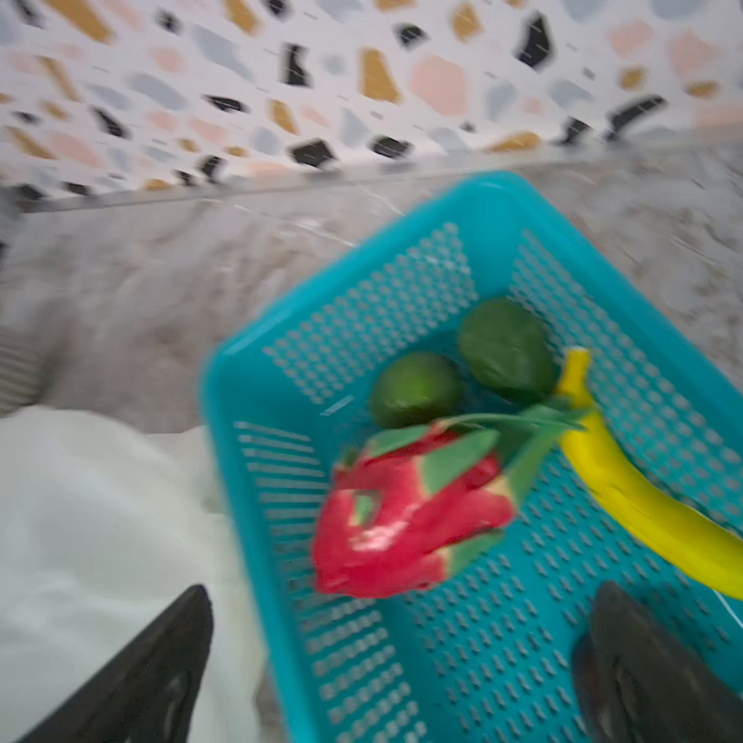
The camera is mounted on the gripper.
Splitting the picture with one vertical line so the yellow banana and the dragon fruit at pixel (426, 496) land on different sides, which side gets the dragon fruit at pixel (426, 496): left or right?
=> Left
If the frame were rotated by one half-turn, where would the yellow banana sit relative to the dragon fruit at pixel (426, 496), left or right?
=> Left
